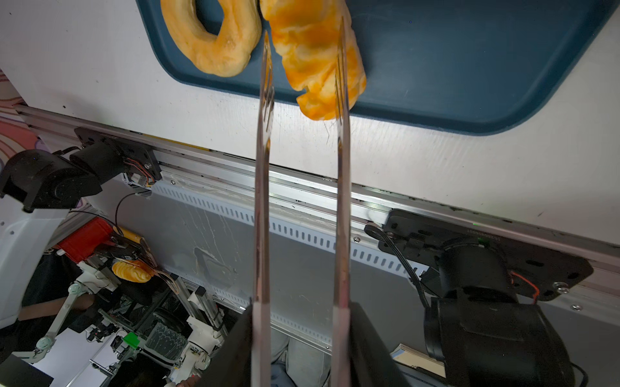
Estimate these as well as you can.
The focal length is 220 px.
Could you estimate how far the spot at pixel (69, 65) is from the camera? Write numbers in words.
Thirty-five centimetres
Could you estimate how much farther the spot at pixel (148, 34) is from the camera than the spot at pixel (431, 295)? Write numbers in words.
Six centimetres
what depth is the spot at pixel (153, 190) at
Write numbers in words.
Forty-seven centimetres
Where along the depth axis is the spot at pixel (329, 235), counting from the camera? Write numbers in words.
Thirty-five centimetres
